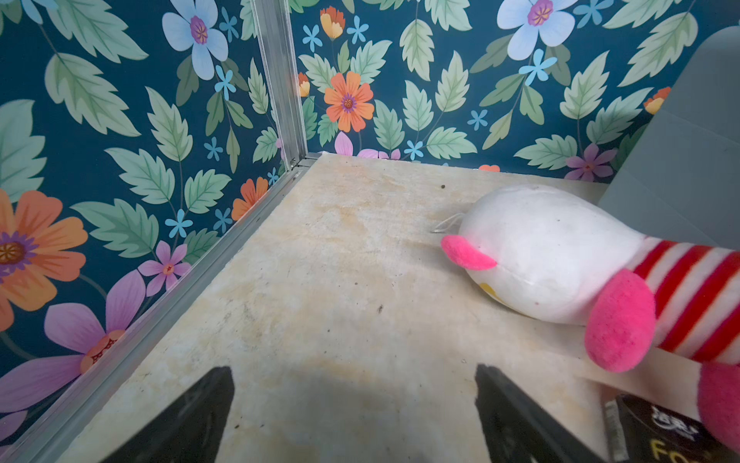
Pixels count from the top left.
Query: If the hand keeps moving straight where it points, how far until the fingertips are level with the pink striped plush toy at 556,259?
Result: About 73 millimeters along the axis.
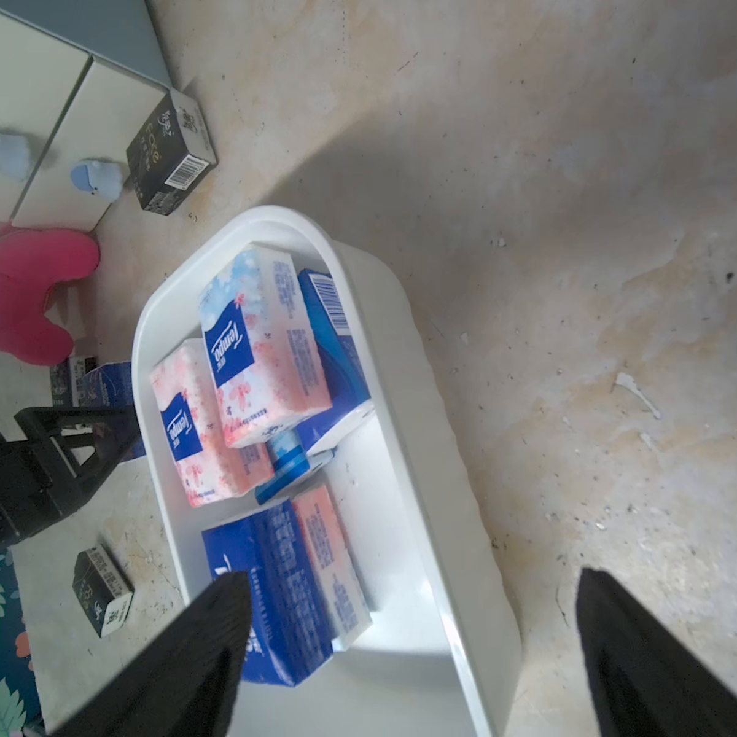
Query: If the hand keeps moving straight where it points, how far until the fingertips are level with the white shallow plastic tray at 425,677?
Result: About 62 millimeters along the axis.
